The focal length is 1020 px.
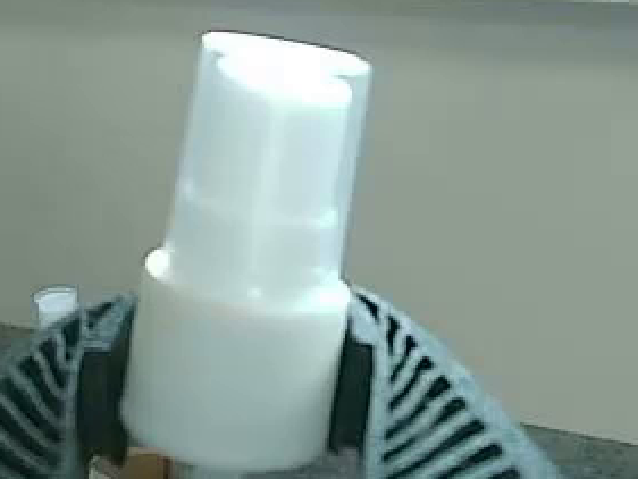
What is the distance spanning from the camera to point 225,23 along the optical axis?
0.558 m

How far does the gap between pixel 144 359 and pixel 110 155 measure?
51.6 centimetres

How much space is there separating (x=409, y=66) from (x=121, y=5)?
0.175m

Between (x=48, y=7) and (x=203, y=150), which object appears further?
(x=48, y=7)

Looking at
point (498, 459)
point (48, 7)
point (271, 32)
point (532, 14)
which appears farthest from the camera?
point (48, 7)

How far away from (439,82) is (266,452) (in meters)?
0.431

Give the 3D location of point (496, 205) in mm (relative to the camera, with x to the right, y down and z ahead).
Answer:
(93, -18, 541)

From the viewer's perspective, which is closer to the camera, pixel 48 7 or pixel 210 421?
pixel 210 421

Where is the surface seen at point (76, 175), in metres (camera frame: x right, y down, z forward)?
(-0.152, -0.039, 0.632)

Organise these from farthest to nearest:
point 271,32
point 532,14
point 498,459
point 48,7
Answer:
point 48,7
point 271,32
point 532,14
point 498,459

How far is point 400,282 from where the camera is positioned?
22.67 inches

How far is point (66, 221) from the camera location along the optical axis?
0.646 meters

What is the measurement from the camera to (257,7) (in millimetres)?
548

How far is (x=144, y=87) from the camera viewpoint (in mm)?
592

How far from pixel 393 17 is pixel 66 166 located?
23.5 cm

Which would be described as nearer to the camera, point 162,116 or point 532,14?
point 532,14

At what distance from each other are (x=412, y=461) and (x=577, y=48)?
43.0cm

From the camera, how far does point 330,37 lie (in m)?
0.539

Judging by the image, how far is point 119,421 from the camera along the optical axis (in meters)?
0.118

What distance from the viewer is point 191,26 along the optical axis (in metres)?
0.567

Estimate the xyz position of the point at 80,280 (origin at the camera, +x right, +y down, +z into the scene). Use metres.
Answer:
(-0.153, 0.026, 0.658)

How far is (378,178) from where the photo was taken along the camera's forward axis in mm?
559

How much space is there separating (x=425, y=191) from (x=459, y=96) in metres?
0.057
